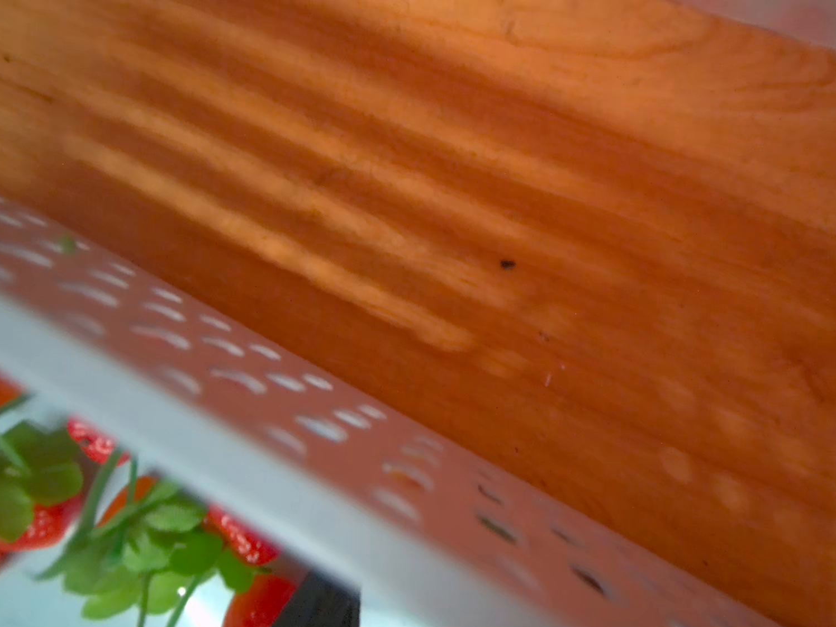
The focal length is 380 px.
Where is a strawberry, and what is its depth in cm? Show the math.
Position in the image: (96, 455)
Opposite edges: (66, 427), (110, 455)
Size in the image = sqrt((110 - 66)^2 + (455 - 427)^2) = 52 px
Physical size: about 1.5 cm
Depth = focal length * physical size / size in the image = 380 * 1.5 / 52 = 11.0 cm
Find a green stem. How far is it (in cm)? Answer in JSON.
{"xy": [171, 625], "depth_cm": 10.9}
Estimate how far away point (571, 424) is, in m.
0.11
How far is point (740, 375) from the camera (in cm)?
10.7
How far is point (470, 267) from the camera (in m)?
0.12
